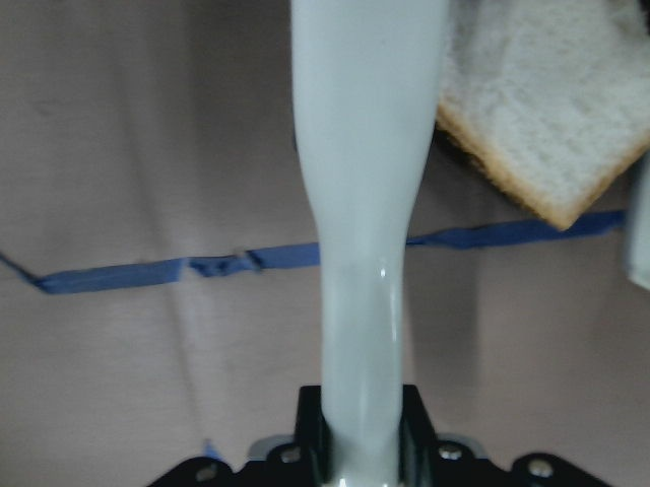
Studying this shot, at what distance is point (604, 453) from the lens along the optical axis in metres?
0.254

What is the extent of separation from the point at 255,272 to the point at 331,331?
0.064m

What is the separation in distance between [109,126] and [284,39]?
0.068m

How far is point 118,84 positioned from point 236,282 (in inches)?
3.30

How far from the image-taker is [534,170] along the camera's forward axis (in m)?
0.173

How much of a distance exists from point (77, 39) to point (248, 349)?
0.132 metres

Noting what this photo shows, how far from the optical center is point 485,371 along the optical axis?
223mm

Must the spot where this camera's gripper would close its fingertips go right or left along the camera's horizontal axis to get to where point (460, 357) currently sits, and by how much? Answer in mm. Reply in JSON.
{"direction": "right", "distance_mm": 49}

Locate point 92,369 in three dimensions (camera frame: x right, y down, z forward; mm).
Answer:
(-99, 53, 199)

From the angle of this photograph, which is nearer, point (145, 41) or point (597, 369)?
point (145, 41)

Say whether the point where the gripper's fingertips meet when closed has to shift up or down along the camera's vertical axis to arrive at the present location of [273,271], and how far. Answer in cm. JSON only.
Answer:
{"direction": "up", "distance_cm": 4.7}

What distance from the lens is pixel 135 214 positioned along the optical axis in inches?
6.96

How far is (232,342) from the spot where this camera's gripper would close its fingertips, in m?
0.069

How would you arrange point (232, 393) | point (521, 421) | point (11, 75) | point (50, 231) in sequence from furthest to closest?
point (521, 421) → point (232, 393) → point (50, 231) → point (11, 75)

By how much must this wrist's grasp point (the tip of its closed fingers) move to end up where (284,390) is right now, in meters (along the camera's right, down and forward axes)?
(-0.032, 0.008, 0.054)

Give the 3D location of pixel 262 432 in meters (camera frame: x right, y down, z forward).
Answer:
(-0.031, 0.088, 0.221)

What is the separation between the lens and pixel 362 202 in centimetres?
12.6

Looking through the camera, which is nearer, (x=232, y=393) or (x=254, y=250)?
(x=254, y=250)

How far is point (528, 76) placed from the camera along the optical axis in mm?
161

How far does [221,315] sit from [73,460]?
0.102 metres

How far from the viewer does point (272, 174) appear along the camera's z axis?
177 mm

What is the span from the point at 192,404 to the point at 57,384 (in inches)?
2.23

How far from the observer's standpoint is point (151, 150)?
0.169 meters

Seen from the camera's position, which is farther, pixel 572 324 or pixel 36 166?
pixel 572 324

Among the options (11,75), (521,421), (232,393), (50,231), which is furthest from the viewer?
(521,421)

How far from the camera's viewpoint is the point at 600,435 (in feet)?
0.815

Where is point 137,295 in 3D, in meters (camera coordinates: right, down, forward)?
(-0.076, 0.020, 0.189)
